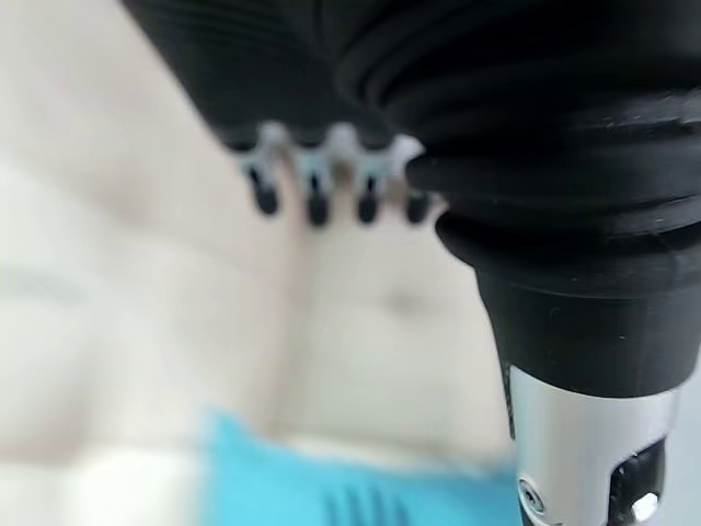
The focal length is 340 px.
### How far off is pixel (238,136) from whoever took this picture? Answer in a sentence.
Seen from the camera, pixel (238,136) lies at a depth of 0.16 metres.

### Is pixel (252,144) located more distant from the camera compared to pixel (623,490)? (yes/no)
yes

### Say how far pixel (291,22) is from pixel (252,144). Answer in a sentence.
A straight line from pixel (291,22) to pixel (252,144) would be 0.16 metres long.

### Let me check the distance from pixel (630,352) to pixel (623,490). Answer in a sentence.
A straight line from pixel (630,352) to pixel (623,490) would be 0.05 metres long.

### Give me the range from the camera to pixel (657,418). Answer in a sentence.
The picture puts pixel (657,418) at a depth of 0.09 metres.

